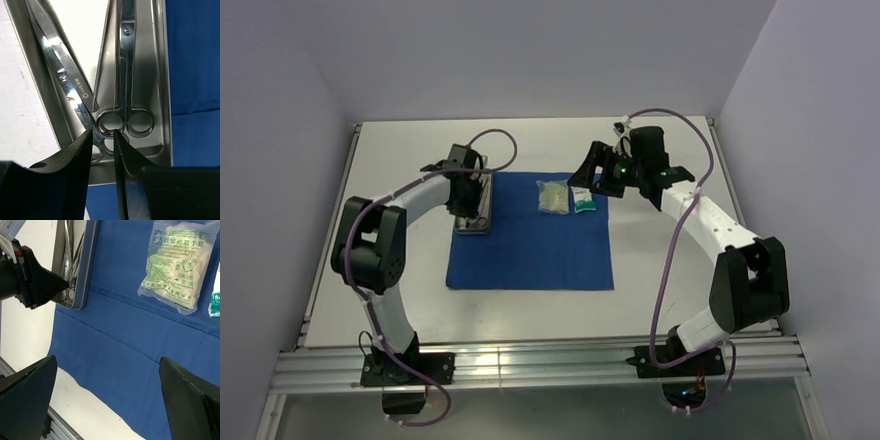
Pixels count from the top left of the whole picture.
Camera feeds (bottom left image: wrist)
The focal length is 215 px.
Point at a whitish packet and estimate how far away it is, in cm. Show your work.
Position in the image: (178, 260)
Edges: (164, 302), (188, 222)
Size in the image = sqrt((188 - 164)**2 + (302 - 222)**2) = 84 px
True size ~ 10.2 cm
Distance from the camera = focal length * true size / size in the image = 215 * 10.2 / 84 = 26.1 cm
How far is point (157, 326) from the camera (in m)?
0.317
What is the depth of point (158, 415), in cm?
32.9
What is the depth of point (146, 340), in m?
0.332
